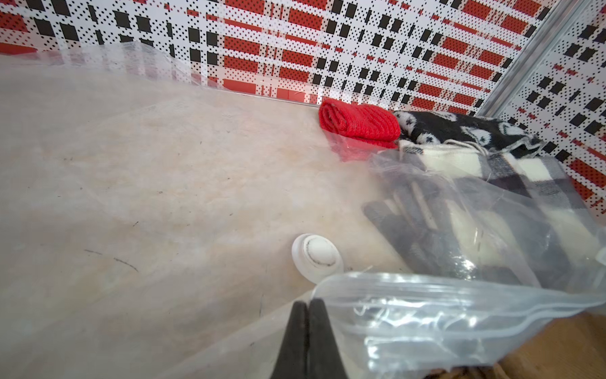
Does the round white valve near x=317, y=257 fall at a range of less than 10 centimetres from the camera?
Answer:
nope
